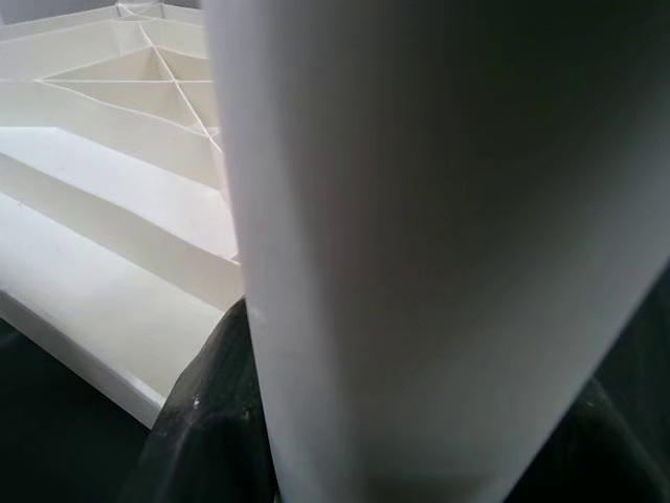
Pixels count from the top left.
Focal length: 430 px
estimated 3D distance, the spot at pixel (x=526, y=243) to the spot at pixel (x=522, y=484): 1.4 in
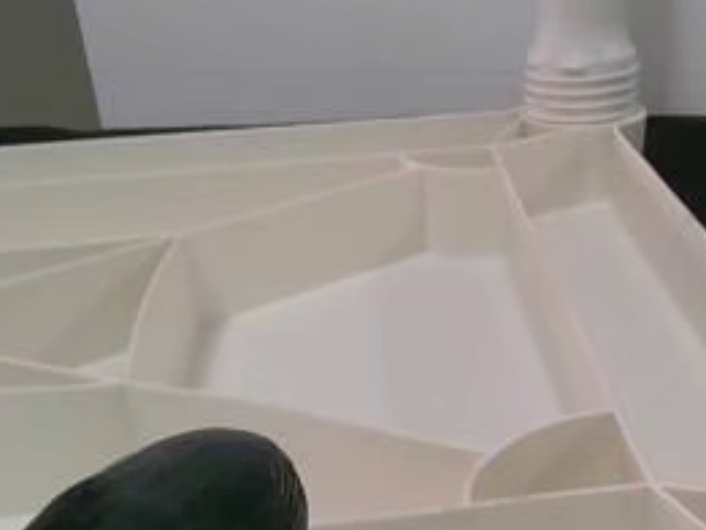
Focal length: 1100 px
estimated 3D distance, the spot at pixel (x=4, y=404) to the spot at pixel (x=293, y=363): 4.1 in
